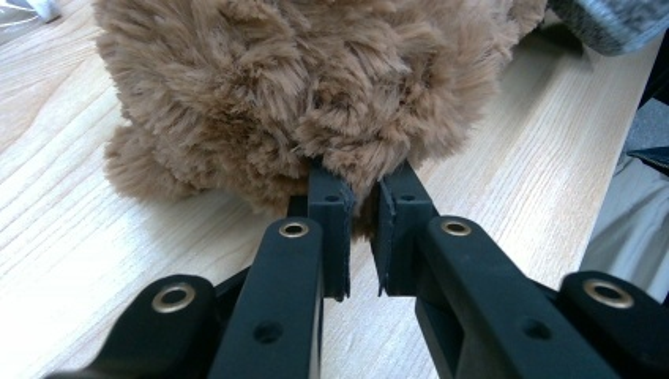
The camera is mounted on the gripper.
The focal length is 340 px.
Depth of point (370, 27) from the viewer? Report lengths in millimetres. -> Approx. 85 millimetres.
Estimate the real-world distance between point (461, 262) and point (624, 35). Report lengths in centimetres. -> Approx. 17.8 centimetres.
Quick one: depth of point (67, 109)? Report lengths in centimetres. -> Approx. 16.3 centimetres.
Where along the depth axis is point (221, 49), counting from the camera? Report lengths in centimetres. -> Approx. 8.6 centimetres.
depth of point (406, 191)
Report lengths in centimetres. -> Approx. 8.7 centimetres.
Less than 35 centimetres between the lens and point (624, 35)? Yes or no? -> Yes.
